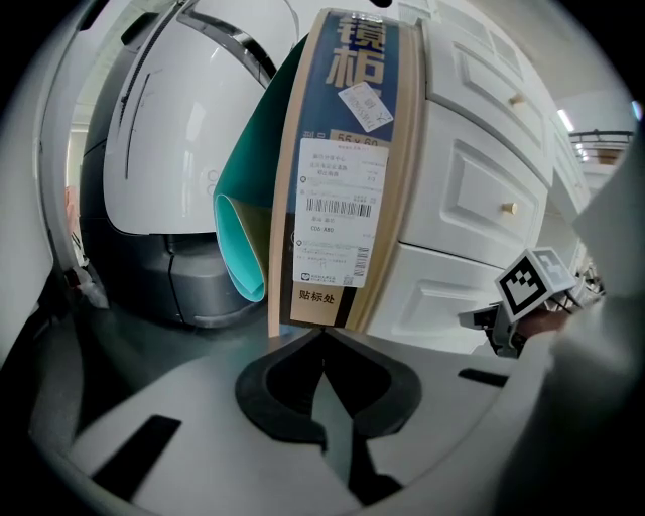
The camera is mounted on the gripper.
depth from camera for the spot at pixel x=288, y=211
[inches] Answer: 6.9in
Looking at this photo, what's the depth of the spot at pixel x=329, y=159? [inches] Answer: 6.0in
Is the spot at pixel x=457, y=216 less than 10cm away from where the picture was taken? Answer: No
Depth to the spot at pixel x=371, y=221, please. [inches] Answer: 6.9in
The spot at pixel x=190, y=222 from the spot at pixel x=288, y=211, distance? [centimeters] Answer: 19.8cm
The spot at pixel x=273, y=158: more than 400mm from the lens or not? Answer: No
